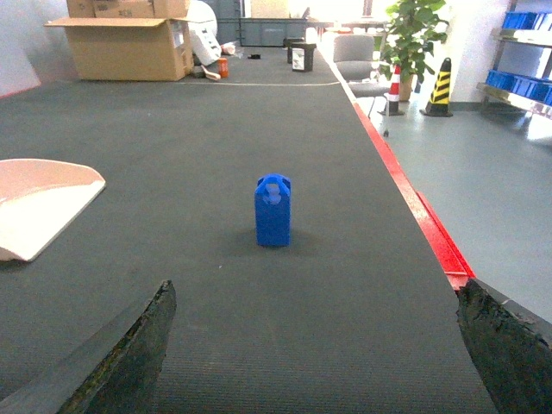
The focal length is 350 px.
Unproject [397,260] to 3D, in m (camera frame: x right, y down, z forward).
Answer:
(0.149, 0.060, 0.451)

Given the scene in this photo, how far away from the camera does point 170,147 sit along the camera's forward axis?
2.735 feet

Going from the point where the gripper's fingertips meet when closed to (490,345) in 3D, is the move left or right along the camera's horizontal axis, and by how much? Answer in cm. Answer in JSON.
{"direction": "right", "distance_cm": 4.2}

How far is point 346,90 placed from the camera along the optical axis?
1.402m

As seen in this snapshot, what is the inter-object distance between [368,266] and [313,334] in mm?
131

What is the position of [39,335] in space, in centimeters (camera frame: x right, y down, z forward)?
(-25.0, 12.3, 35.3)

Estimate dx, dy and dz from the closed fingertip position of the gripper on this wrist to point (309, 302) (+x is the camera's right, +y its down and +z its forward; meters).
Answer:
(0.021, 0.075, 0.288)

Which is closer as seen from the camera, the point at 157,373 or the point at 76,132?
the point at 157,373

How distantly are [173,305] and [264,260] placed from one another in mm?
351

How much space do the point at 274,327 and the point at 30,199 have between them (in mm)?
499

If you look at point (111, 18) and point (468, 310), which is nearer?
point (468, 310)

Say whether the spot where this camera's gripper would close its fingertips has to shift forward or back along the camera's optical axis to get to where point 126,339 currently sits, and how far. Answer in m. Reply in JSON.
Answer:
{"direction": "back", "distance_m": 0.027}

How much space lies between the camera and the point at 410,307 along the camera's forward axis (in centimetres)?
38.2

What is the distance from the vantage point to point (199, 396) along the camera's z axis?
0.304 meters

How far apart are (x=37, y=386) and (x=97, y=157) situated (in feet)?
2.696

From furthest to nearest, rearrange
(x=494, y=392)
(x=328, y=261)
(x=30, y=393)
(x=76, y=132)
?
(x=76, y=132) → (x=328, y=261) → (x=494, y=392) → (x=30, y=393)

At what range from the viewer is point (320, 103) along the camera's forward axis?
1.192 metres

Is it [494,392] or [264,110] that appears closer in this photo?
[494,392]

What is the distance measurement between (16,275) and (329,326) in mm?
388

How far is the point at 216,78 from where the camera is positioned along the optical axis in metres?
1.566

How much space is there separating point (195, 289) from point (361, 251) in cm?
22.2

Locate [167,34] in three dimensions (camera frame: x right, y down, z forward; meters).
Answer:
(-0.493, -0.774, 1.471)

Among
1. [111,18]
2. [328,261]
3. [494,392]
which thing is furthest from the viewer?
[111,18]

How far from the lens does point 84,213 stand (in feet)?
1.835

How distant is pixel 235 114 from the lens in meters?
1.080

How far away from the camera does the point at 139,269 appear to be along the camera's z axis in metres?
0.437

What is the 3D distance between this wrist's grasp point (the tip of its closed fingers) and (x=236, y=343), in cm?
27.0
